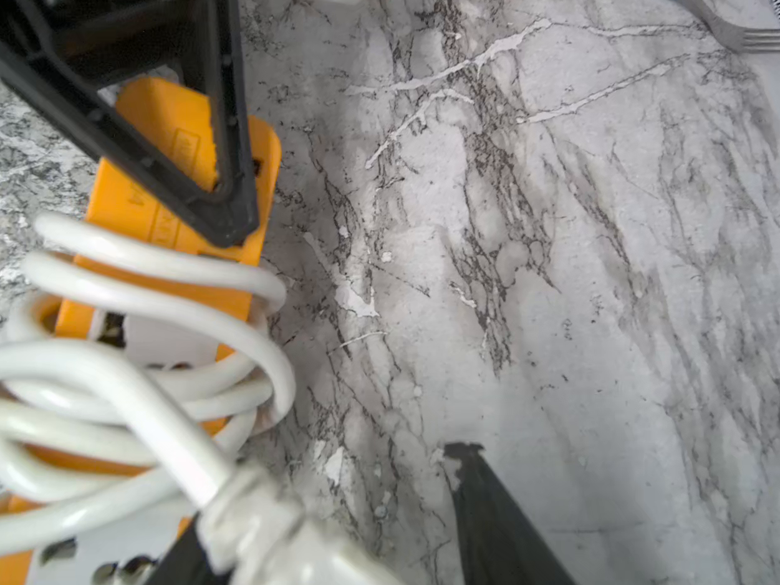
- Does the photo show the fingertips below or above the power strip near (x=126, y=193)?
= below
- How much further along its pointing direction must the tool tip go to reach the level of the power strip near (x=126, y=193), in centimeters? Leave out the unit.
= 5.5
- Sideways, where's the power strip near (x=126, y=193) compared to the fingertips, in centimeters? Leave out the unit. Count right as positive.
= -7.1
